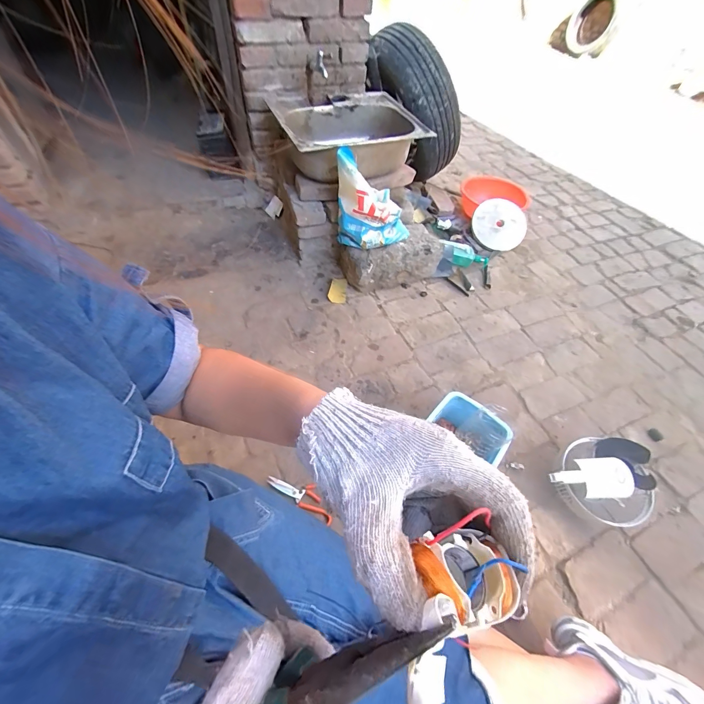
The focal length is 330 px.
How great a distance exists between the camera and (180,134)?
5.063ft

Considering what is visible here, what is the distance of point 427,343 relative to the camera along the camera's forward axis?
1195 mm

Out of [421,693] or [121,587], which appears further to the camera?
[121,587]

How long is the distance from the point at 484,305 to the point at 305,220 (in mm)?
789

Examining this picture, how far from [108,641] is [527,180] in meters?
2.369

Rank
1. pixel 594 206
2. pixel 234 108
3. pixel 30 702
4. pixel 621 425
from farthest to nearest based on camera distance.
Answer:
pixel 594 206 > pixel 234 108 > pixel 621 425 > pixel 30 702

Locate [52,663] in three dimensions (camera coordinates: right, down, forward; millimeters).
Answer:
(-166, 173, 181)

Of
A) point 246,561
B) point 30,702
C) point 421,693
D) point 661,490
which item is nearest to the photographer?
point 421,693

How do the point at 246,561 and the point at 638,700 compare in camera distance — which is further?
the point at 638,700

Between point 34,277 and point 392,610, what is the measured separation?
0.254m

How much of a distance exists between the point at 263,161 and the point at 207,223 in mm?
382

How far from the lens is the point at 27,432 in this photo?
0.519 ft

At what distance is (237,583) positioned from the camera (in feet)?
1.202

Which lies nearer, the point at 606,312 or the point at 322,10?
the point at 322,10

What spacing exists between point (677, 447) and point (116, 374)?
1.434 metres

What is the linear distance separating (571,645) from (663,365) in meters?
1.051

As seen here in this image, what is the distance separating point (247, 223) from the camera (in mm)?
1636

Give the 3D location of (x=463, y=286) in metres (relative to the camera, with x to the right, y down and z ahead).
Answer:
(0.473, -0.277, 1.388)

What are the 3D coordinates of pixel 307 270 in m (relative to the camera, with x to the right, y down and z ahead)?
(-0.191, -0.348, 1.392)

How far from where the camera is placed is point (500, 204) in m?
1.574

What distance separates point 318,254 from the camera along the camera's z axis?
1.401 metres

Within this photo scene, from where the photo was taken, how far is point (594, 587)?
77.3 centimetres

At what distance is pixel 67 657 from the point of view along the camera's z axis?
189 mm
